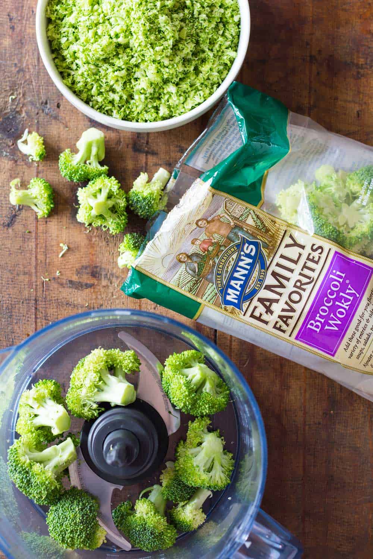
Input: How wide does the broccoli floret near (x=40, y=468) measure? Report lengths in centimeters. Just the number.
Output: 5.2
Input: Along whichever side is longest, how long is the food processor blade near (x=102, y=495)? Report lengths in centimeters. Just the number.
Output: 8.6
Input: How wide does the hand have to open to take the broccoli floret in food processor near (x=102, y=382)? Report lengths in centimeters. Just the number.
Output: 4.7
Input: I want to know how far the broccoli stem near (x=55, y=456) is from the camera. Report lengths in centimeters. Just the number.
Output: 54.4
